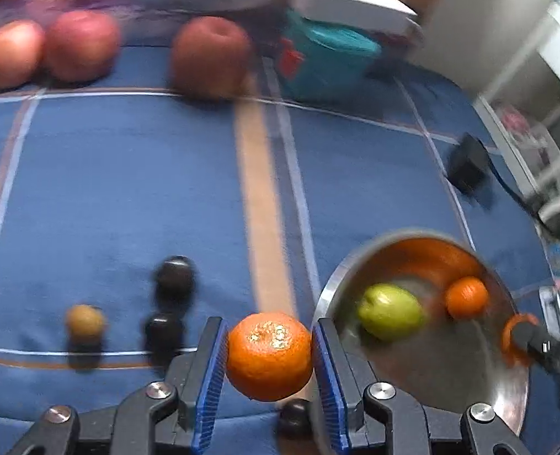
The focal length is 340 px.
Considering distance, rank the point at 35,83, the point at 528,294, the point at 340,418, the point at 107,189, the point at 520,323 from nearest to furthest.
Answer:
1. the point at 340,418
2. the point at 520,323
3. the point at 107,189
4. the point at 35,83
5. the point at 528,294

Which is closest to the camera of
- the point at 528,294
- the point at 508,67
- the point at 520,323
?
the point at 520,323

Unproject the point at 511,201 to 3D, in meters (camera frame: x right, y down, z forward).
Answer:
(0.338, -0.040, 0.409)

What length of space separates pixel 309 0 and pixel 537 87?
2.151ft

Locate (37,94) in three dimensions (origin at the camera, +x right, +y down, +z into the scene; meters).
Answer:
(-0.227, -0.128, 0.240)

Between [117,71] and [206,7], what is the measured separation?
0.380 feet

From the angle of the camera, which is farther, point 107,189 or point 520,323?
point 107,189

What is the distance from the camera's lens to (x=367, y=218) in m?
0.291

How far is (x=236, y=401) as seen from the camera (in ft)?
0.621

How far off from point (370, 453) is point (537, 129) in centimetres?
91.2

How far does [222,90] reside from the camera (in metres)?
0.283

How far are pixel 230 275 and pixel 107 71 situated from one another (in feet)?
0.772

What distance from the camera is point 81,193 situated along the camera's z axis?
217mm

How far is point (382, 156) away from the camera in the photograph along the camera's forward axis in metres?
0.341

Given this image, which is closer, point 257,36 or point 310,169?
point 310,169

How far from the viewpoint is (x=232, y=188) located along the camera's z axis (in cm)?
25.9

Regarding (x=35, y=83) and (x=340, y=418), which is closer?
(x=340, y=418)

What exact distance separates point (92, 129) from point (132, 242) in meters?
0.113

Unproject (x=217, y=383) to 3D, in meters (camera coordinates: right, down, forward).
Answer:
(-0.018, 0.046, 0.090)

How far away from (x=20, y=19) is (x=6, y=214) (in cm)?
23.4

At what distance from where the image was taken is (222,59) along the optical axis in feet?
0.853

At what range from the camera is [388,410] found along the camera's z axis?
6.8 cm

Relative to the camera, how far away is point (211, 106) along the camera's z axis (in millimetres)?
294
